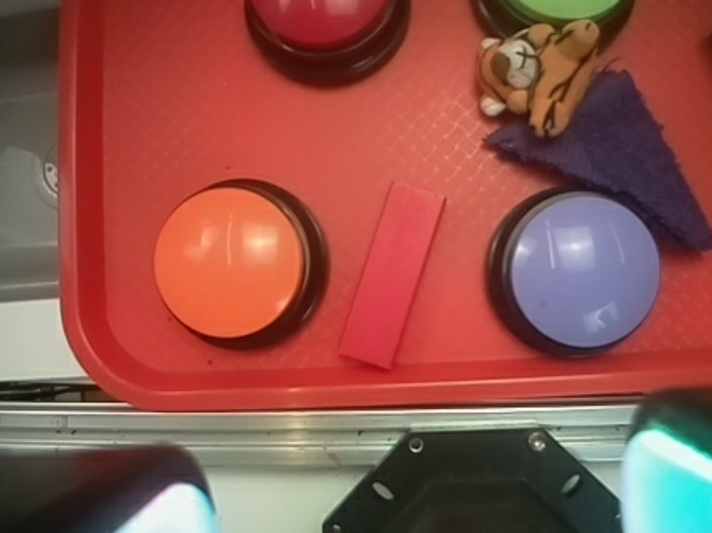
Would you say the toy at pixel (536,73) is wider than 8 centimetres? Return a boolean. false
How far is the toy at pixel (536,73) from me, looking through this camera in centimetres? 26.2
